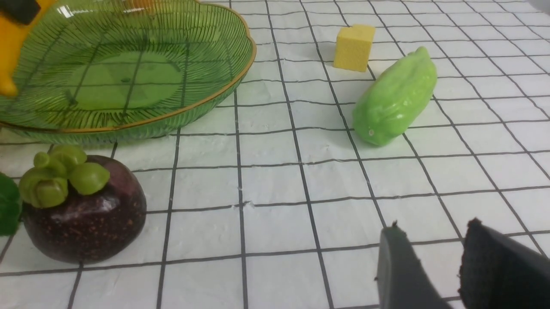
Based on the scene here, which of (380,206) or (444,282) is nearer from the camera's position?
(444,282)

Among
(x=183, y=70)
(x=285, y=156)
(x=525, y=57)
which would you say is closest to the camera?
(x=285, y=156)

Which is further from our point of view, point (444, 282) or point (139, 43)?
point (139, 43)

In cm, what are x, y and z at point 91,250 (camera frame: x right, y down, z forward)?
(-10.5, 4.9, 21.4)

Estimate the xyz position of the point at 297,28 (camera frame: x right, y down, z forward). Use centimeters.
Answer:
(1.8, -16.1, 47.1)

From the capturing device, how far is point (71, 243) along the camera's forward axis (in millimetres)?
208

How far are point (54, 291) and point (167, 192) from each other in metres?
0.089

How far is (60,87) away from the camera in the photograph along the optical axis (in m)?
0.356

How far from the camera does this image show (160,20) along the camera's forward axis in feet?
1.409

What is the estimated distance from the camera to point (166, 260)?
9.34 inches

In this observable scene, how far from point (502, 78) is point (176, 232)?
36.3cm

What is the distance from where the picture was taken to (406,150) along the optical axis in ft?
1.053

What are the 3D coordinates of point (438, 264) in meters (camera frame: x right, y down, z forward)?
(0.098, 0.065, 0.246)

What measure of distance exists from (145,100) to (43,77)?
103mm

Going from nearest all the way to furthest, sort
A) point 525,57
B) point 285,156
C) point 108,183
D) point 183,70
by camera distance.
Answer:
point 108,183 < point 285,156 < point 183,70 < point 525,57

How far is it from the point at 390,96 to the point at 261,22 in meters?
0.243

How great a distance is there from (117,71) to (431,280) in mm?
330

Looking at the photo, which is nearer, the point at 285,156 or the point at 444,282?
the point at 444,282

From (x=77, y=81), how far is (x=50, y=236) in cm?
20.8

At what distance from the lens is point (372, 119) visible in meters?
0.296

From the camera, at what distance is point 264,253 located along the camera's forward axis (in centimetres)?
24.4

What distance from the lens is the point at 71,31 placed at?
0.404 metres

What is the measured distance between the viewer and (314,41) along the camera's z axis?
17.61 inches
